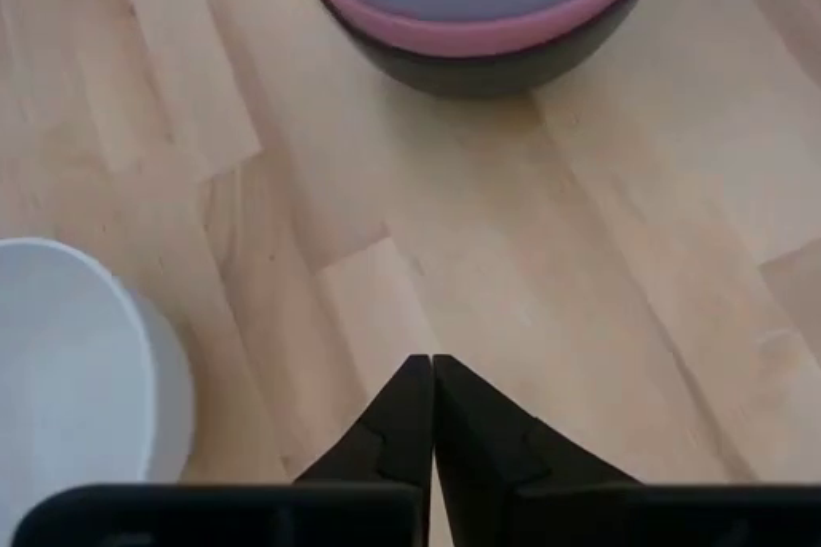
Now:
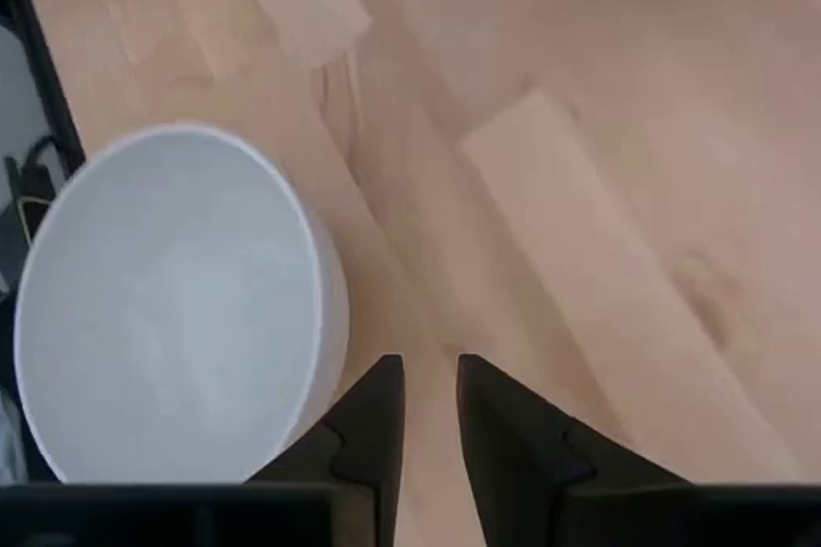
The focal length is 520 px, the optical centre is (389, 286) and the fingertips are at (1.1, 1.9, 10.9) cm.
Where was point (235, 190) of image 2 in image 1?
[82, 300]
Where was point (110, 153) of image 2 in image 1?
out of view
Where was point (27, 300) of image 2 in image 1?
out of view
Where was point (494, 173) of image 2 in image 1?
[345, 303]
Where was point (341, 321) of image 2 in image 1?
[182, 412]
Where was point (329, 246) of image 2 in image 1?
[172, 340]
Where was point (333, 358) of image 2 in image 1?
[172, 449]
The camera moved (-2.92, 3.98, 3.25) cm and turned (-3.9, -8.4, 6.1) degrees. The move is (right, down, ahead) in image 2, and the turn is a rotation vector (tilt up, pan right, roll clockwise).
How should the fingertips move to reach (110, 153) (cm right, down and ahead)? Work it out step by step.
Match in image 1: out of view, so can't triangulate
Depth by eye ~ 20.9 cm
Right of the camera = (x - centre x) * depth / focal length = (110 - 389) * 20.9 / 520 = -11.2 cm
Down from the camera = (y - centre y) * depth / focal length = (153 - 286) * 20.9 / 520 = -5.3 cm
Offset = (right, down, depth) - fingertips = (-11.2, -5.3, 20.9) - (1.1, 1.9, 10.9) = (-12.3, -7.2, 10.0) cm
Between the fingers? no
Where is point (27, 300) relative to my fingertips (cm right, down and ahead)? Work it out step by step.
Match in image 1: out of view, so can't triangulate
Depth by eye ~ 21.8 cm
Right of the camera ~ -15.4 cm
Down from the camera ~ 0.6 cm
Offset = (right, down, depth) - fingertips = (-15.4, 0.6, 21.8) - (1.1, 1.9, 10.9) = (-16.5, -1.3, 10.9) cm
Between the fingers? no
